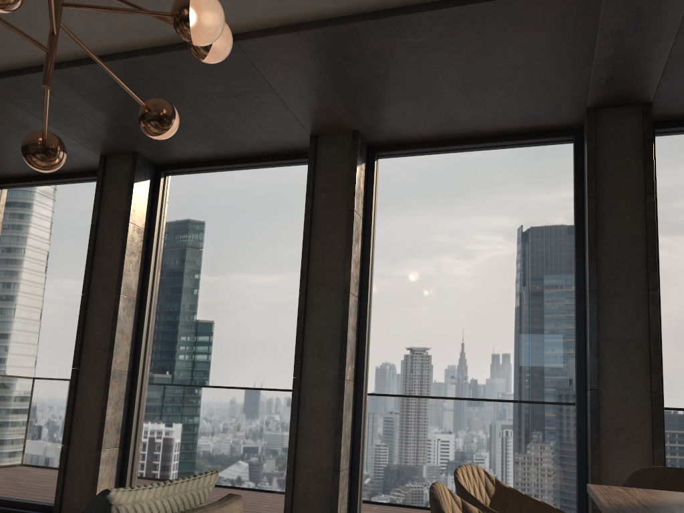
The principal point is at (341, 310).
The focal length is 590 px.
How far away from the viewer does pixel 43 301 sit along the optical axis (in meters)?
5.30

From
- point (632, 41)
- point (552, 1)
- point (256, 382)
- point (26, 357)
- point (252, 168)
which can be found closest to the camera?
point (552, 1)

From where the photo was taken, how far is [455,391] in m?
4.04

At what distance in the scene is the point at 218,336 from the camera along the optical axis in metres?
4.68

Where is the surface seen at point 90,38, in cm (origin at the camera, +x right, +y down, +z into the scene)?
(-147, -159, 345)

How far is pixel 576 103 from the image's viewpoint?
3755 mm

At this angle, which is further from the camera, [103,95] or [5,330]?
[5,330]

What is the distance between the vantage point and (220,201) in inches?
193

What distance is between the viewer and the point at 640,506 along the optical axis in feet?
5.73

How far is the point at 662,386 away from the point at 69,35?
362cm

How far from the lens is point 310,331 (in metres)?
4.16

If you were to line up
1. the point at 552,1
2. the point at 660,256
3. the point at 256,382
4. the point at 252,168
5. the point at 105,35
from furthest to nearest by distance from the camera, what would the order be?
1. the point at 252,168
2. the point at 256,382
3. the point at 660,256
4. the point at 105,35
5. the point at 552,1

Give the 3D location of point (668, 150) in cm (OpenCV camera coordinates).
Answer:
(215, -105, 389)

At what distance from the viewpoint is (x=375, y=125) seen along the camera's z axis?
421 centimetres

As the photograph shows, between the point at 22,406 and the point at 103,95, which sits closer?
the point at 103,95

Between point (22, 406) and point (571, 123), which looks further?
point (22, 406)

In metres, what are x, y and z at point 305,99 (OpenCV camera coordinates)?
(-0.24, -1.39, 3.90)

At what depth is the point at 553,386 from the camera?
3.86m

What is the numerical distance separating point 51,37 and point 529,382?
3.25m

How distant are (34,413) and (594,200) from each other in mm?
4746

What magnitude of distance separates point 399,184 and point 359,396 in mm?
1611

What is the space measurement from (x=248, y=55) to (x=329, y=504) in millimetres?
2849

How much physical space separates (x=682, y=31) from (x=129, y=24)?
2948mm
